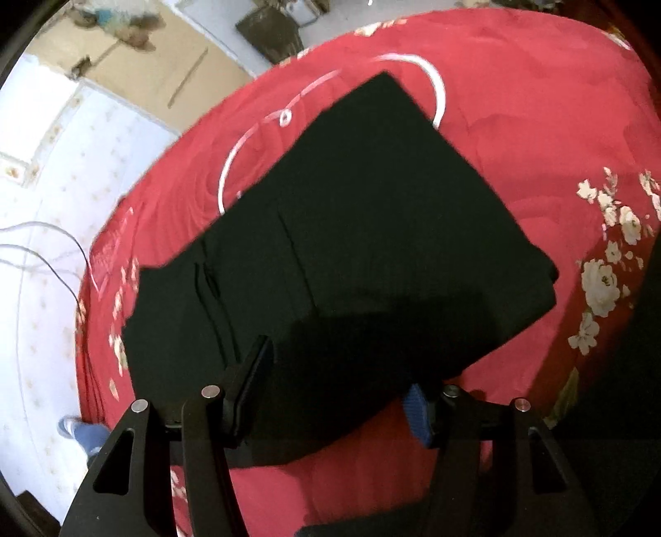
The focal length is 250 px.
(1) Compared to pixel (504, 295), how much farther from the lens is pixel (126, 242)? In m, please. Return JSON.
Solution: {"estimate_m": 0.262}
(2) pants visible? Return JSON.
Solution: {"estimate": true}
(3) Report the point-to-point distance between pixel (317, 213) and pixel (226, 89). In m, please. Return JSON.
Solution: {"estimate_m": 1.395}
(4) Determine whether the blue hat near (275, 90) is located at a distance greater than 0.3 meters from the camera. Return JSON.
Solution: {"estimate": null}
